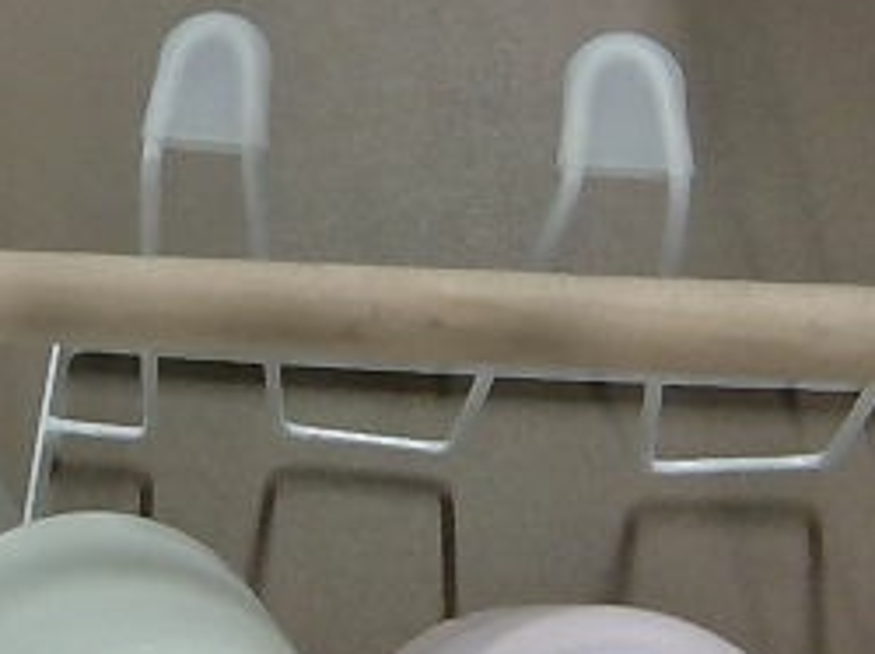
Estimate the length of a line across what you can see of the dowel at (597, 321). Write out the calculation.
Physical size ≈ 1.3 cm
Edge pixels: (595, 368), (599, 277)
Size in pixels = √((599 - 595)² + (368 - 277)²) = 91 px
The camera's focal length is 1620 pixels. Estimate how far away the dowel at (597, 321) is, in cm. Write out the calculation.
Distance = focal length · physical size / size in pixels = 1620 · 1.3 / 91 = 23.1 cm
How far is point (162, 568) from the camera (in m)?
0.264
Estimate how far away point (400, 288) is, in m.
0.229
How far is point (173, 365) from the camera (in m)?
0.411
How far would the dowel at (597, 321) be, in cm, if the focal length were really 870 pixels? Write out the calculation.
Distance = focal length · physical size / size in pixels = 870 · 1.3 / 91 = 12.4 cm
